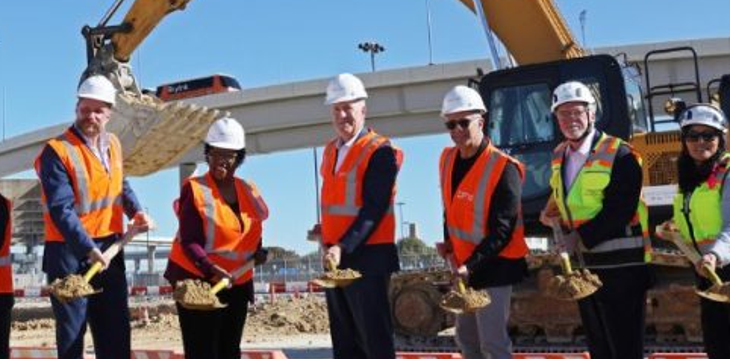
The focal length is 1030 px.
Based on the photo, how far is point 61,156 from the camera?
15.8ft

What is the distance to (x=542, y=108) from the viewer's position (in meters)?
9.21

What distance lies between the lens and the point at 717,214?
4910 millimetres

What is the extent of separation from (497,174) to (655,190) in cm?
478

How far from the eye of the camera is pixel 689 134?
4.99 m

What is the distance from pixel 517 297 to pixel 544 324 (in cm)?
37

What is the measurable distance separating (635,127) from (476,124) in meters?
4.97

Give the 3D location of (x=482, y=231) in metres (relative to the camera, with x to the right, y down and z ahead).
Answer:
(0.54, 0.24, 4.88)

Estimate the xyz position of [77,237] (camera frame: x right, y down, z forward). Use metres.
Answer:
(-1.33, 0.27, 4.66)

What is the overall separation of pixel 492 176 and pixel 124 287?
191 centimetres

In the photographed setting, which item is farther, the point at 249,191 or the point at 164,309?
the point at 164,309

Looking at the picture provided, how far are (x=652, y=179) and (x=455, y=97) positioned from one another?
4870 mm

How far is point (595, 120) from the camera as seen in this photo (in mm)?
8943

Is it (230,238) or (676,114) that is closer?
(230,238)

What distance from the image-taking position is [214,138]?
5126 mm

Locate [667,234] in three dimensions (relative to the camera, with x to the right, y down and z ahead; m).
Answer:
(1.42, 0.26, 5.04)

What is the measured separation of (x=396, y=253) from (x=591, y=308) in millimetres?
991

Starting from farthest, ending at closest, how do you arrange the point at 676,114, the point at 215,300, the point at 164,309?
1. the point at 164,309
2. the point at 676,114
3. the point at 215,300

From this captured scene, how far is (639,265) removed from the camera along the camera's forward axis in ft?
16.3

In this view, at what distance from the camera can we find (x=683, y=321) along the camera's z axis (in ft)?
31.3

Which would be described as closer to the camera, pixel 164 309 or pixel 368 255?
pixel 368 255

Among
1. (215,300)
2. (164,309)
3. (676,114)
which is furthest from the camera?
(164,309)

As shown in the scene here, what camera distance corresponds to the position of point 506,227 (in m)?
4.84
